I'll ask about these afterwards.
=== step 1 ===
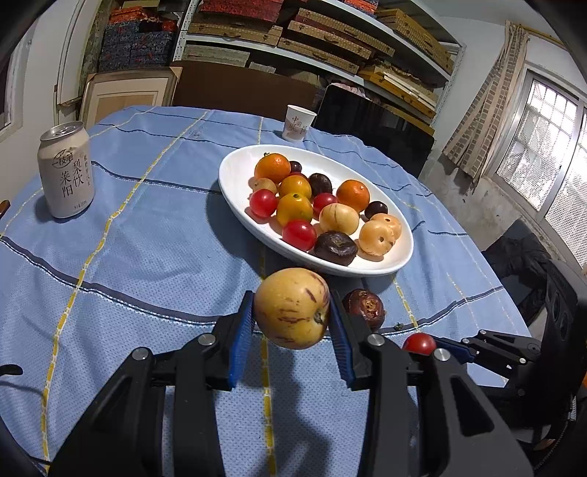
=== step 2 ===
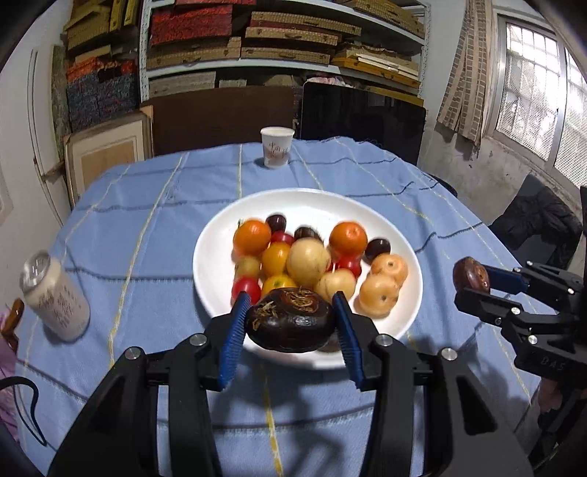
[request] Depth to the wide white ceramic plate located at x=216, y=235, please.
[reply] ~0.256 metres.
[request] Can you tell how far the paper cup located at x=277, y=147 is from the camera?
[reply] ~0.444 metres.
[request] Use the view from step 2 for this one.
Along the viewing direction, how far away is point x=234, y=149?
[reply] ~0.554 metres.
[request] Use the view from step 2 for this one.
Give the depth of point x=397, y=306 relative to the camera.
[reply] ~0.215 metres.
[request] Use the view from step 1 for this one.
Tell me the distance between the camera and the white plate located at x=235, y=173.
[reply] ~0.255 metres.
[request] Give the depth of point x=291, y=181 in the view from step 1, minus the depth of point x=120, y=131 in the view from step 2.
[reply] -0.628 metres.
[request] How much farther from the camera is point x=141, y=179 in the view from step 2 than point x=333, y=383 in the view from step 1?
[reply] 0.285 metres.
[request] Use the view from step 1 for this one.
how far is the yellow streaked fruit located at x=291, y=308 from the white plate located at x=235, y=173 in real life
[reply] ~0.205 metres.
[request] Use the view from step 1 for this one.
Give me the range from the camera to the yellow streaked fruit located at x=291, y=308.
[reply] ~0.095 metres.
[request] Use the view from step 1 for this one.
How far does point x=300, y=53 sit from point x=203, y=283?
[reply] ~1.408 metres.
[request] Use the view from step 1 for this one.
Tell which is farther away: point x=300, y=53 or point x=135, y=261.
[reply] Point x=300, y=53.
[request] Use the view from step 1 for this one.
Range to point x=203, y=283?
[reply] ~0.164 metres.
